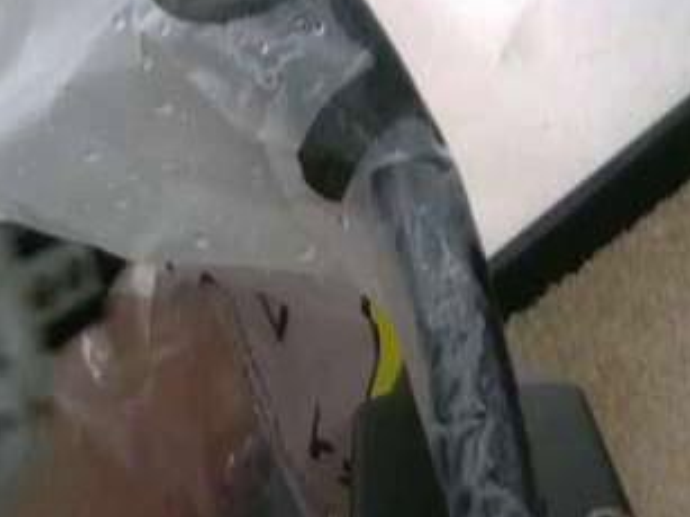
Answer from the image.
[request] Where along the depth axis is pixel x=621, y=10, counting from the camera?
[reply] About 45.8 centimetres.
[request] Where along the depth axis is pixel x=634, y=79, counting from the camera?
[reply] About 48.6 centimetres.
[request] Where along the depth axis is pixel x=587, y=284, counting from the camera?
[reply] About 52.9 centimetres.
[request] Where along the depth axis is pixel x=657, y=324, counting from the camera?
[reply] About 48.9 centimetres.
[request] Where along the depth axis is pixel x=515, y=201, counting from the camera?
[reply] About 50.1 centimetres.
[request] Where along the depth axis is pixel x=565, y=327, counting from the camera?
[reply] About 52.1 centimetres.
